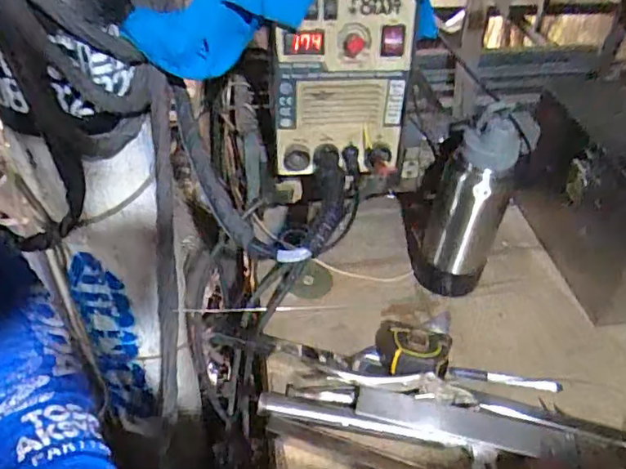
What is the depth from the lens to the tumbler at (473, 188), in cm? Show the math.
Edge pixels: (503, 102), (426, 289)
Physical size across the view: about 27.2 cm
Apparent size = sqrt((503 - 426)^2 + (289 - 102)^2) = 202 px
Focal length: about 570 px
Depth = focal length * physical size / apparent size = 570 * 27.2 / 202 = 76.8 cm
